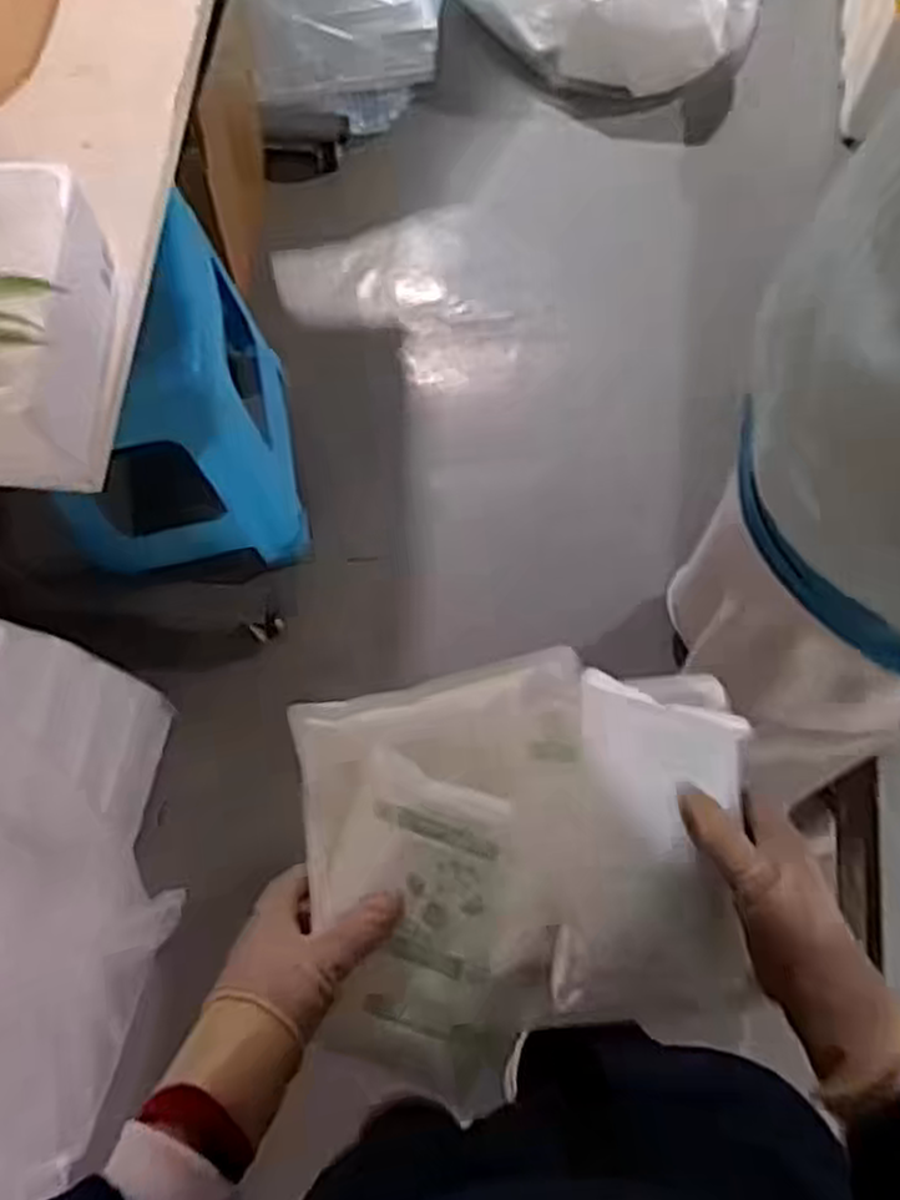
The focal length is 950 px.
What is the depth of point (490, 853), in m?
0.496
